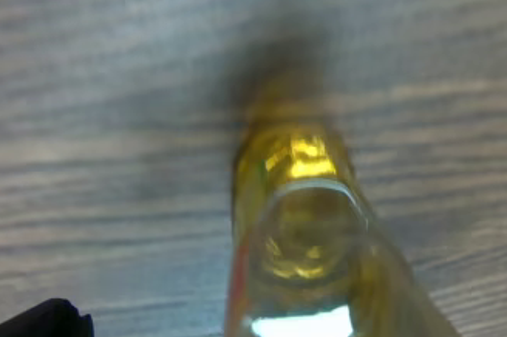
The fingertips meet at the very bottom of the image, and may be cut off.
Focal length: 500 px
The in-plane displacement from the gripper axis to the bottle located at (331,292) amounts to 0.1 inches to the right and 2.6 inches down.
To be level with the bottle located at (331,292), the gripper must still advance 3.4 inches.
